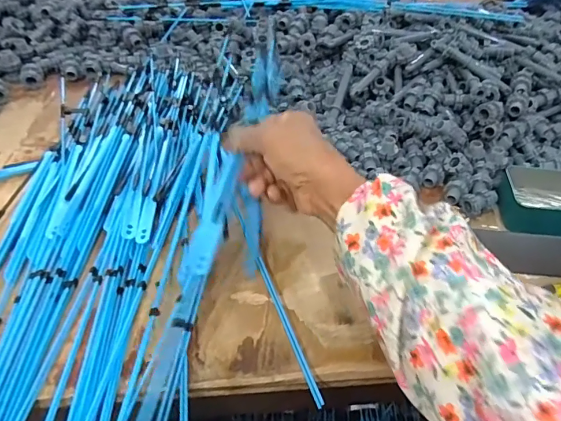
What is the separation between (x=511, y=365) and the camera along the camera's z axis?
203 mm

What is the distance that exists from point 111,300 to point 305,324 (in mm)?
151

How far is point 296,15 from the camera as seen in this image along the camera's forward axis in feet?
2.049

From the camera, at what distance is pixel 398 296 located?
25.8cm

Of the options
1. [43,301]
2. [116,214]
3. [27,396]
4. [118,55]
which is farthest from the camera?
[118,55]

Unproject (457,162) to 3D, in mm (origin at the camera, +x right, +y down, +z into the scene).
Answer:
(190, -52, 440)

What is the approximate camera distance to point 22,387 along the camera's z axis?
0.307m

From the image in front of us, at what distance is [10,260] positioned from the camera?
385 mm

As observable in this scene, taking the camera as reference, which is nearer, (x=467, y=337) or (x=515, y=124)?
(x=467, y=337)

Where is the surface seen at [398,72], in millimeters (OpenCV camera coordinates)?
(151, -174, 533)

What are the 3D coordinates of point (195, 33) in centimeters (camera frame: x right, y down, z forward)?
(-12.0, -25.9, 65.8)

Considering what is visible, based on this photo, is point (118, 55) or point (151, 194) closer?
point (151, 194)

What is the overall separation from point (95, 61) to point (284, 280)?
442 mm

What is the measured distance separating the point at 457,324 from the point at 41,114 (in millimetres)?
545

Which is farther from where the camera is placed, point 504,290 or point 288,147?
point 288,147

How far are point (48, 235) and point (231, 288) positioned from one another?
0.157 m

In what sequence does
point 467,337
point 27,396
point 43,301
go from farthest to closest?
point 43,301, point 27,396, point 467,337

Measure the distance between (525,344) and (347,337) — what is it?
14.9cm

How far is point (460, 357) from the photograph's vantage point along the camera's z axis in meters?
0.229

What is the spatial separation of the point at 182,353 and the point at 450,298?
0.642ft

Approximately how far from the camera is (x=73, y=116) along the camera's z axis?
1.681 feet

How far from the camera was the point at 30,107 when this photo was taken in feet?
1.906

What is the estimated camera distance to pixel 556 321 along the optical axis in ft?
0.725
